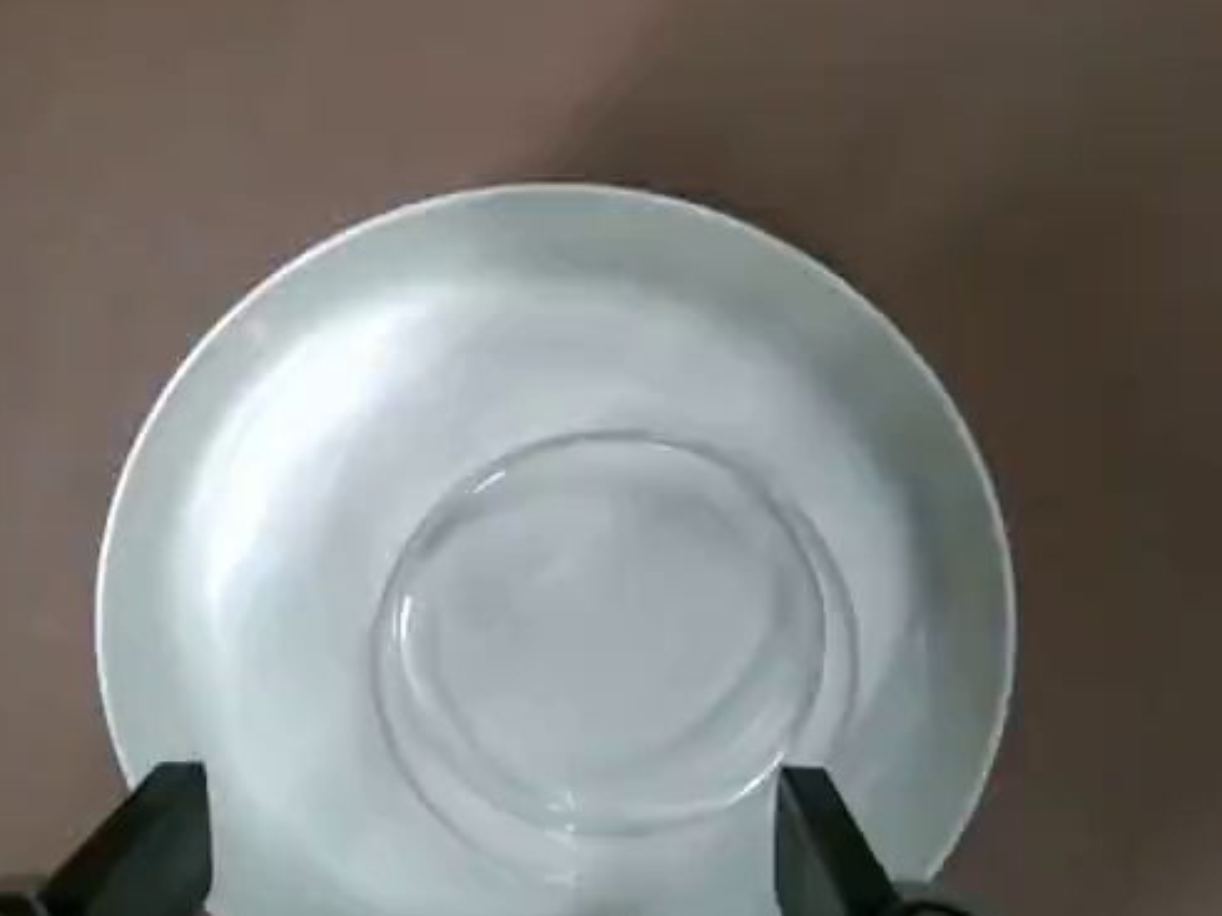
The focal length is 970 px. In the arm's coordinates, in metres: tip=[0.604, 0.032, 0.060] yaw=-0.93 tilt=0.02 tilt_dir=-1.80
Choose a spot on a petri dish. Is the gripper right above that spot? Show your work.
Petri dish: pixel (611, 633)
Going straight down, the gripper lands at: (511, 666)
Gap right in the picture ≈ 0.021 m
Gap up in the picture ≈ 0.008 m
Picture right, in the arm's axes = (cos(yaw), sin(yaw)) = (cos(-0.93), sin(-0.93)) = (0.598, -0.802)
Picture up, in the arm's axes = (-sin(yaw), cos(yaw)) = (0.802, 0.598)
Move = gap right × picture right + gap up × picture up = 0.021 × (0.598, -0.802) + 0.008 × (0.802, 0.598) = (0.019, -0.012) m
New position = tip + move = (0.604, 0.032) + (0.019, -0.012) = (0.623, 0.020) m
Length of the move = √(0.019² + (-0.012)²) = 0.022 m
Lined up (within 0.02 m)? 0.022 ≥ 0.02, so no
